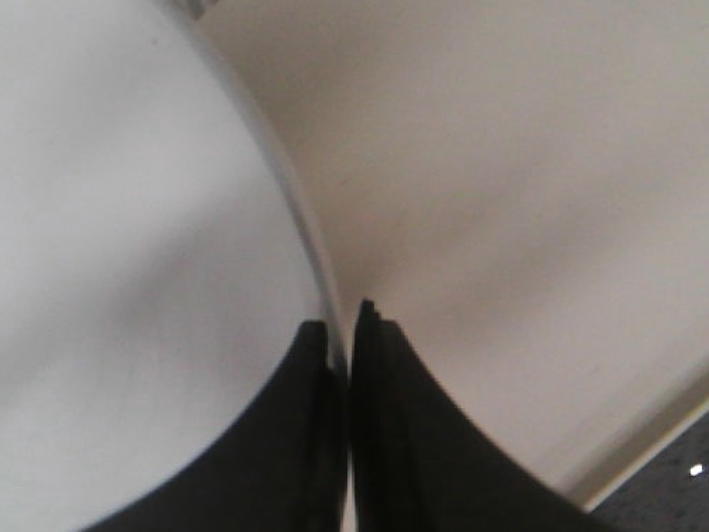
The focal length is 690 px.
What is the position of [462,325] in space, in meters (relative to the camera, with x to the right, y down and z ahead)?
(0.035, 0.020, 0.229)

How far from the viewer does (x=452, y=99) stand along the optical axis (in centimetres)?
22.3

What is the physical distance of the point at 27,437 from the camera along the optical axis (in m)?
0.167

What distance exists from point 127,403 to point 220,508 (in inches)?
3.90

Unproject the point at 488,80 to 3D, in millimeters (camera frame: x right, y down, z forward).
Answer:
(44, -60, 222)

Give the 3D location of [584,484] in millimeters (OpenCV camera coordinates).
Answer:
(75, 71, 234)

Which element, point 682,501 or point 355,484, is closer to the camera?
point 355,484

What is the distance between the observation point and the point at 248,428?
0.085 metres

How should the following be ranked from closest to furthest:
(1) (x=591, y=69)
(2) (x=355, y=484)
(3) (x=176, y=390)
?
(2) (x=355, y=484) < (3) (x=176, y=390) < (1) (x=591, y=69)

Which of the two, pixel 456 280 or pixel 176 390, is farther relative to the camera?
pixel 456 280

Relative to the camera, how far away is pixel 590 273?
0.742ft

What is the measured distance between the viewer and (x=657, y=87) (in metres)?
0.222

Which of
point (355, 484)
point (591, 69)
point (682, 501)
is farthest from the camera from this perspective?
point (682, 501)

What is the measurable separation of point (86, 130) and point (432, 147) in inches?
4.66

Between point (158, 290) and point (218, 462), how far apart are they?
78 millimetres

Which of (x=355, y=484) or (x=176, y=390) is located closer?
(x=355, y=484)

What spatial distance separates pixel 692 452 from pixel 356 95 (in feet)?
0.553

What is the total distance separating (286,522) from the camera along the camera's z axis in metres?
0.064

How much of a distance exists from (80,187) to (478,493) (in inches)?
4.21

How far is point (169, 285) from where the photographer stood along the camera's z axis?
0.147 m

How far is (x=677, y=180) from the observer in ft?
0.730

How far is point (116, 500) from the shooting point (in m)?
0.166

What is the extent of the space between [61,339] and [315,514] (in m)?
0.105
